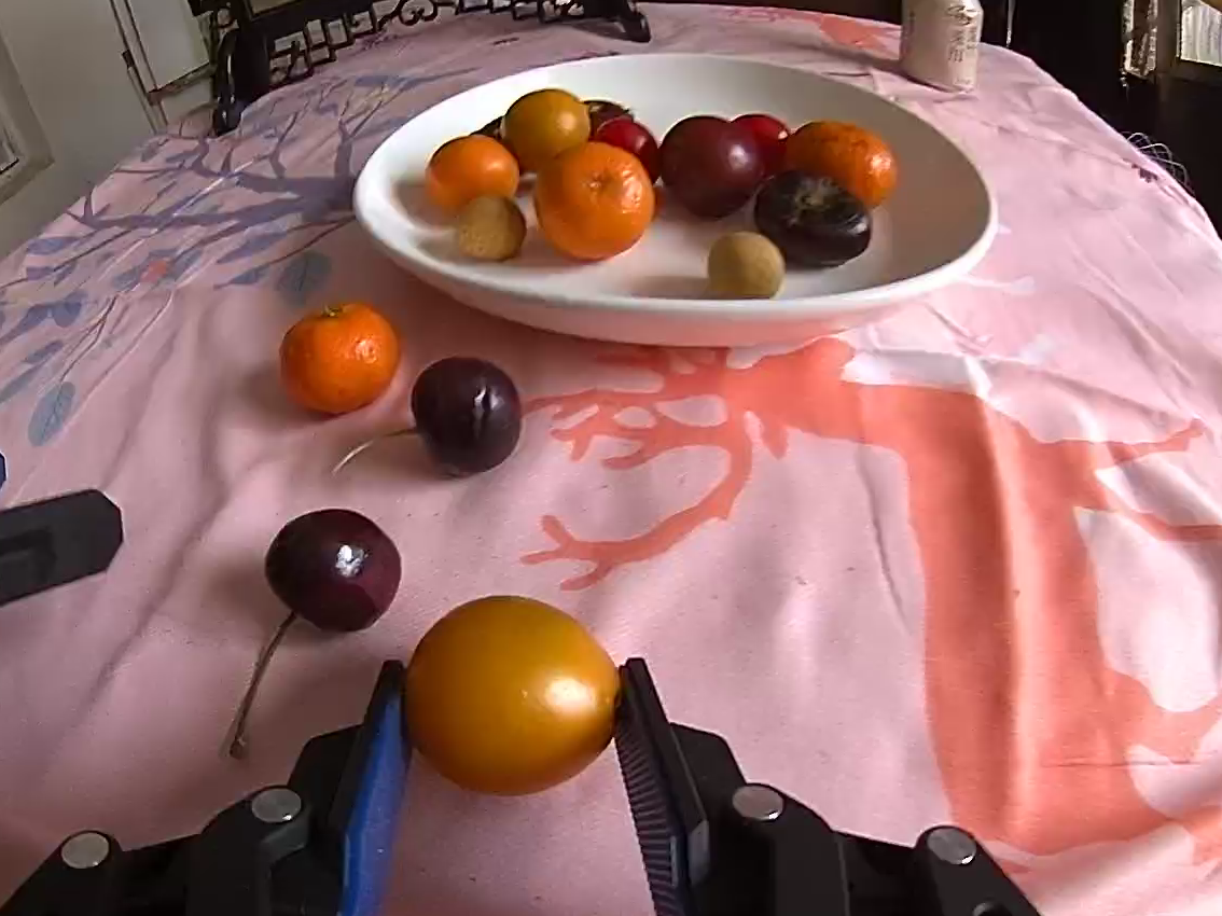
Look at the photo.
the mandarin @ (x=341, y=356) how wide
Measure in inches.
Answer: ~1.5 inches.
Is it the mandarin @ (x=341, y=356) or the yellow-orange fruit @ (x=513, y=695) that's farther from the camera?
Answer: The mandarin.
the yellow-orange fruit @ (x=513, y=695) broader than 0.7 inches
Answer yes or no.
Answer: Yes.
What's the camera depth reading for the black stand @ (x=411, y=14) in inches?
Answer: ~19.0 inches.
For my depth test, please say which of the white plate @ (x=906, y=283) and the drink can @ (x=944, y=32) is the farther object.
Answer: The drink can.
